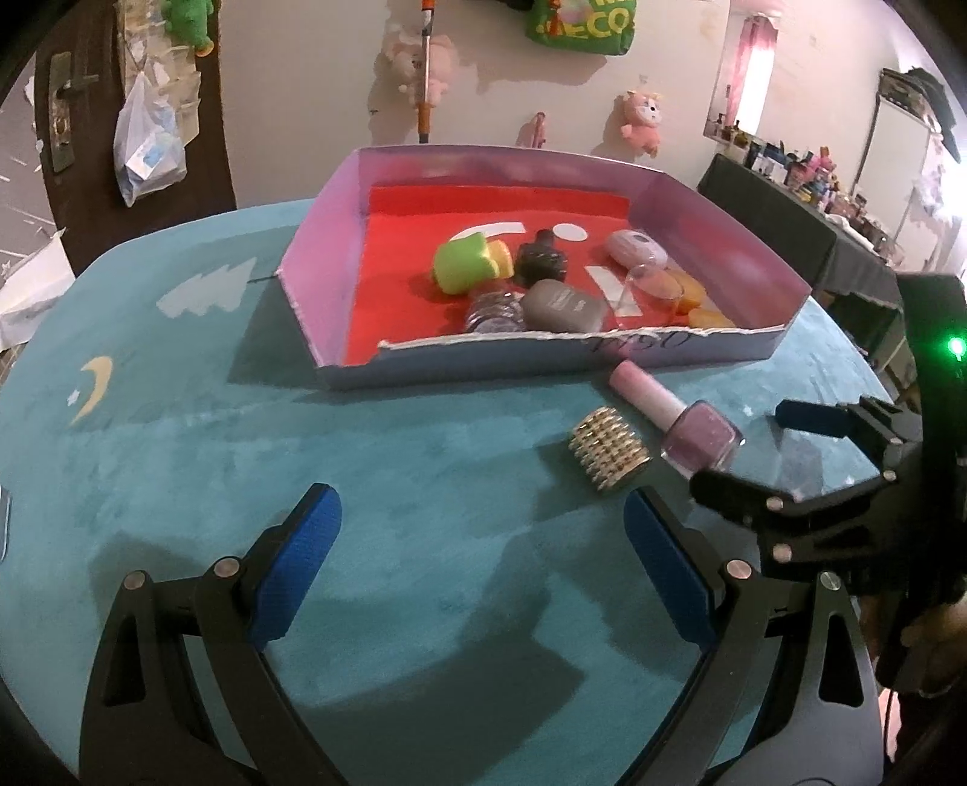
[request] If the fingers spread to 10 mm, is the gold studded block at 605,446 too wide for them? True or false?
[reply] true
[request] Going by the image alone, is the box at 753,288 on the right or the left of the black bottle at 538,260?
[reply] right
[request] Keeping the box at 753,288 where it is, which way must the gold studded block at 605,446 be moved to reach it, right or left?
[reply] right
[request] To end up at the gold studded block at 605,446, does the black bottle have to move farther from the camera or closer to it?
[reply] closer
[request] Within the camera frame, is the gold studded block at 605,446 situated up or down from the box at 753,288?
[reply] down
